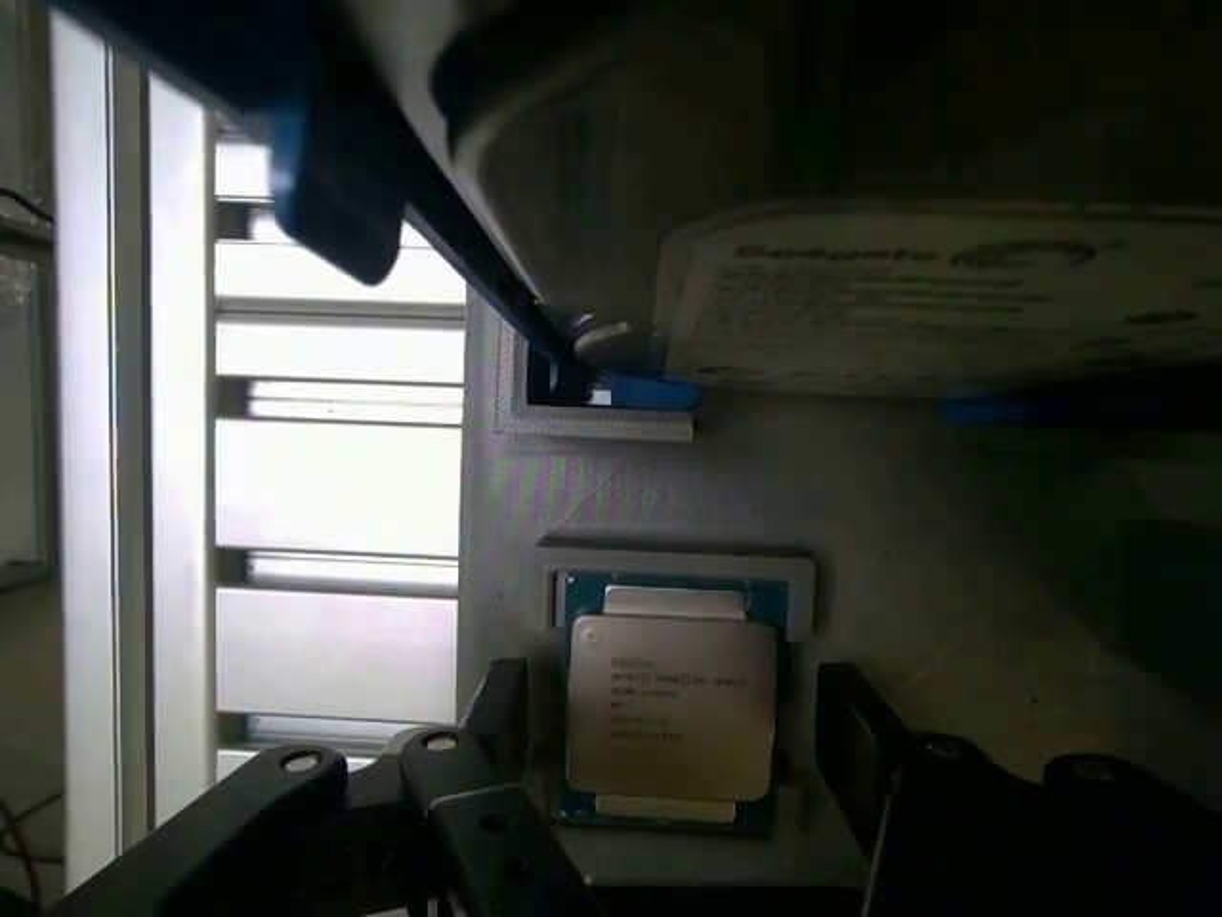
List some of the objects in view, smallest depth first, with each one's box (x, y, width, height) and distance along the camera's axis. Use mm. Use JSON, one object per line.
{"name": "gray corner bracket", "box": [495, 321, 198, 122], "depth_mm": 123}
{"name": "computer processor chip", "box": [567, 615, 210, 185], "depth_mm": 152}
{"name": "gray corner bracket", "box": [529, 543, 286, 101], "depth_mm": 156}

